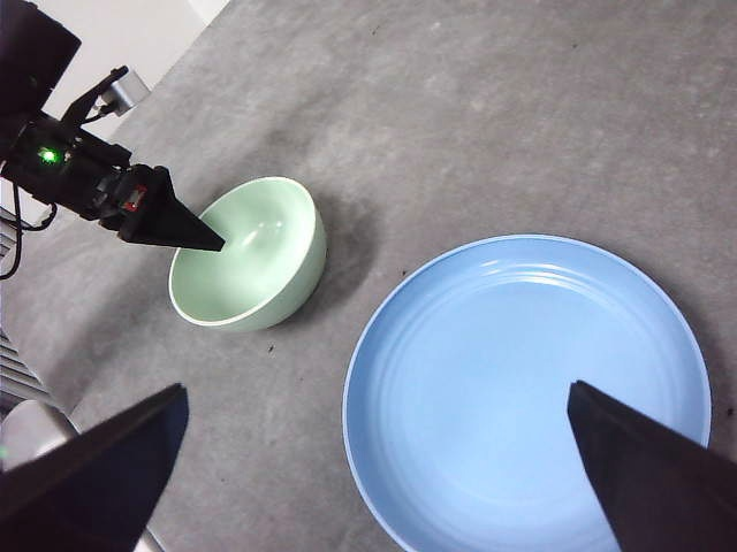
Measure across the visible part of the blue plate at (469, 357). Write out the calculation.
Actual size: about 19.7 cm
Edge pixels: (344, 393), (708, 393)
Apparent size = 708 - 344 = 364 px
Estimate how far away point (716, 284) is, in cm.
29.2
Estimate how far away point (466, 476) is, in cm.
29.6
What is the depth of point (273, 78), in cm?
61.6
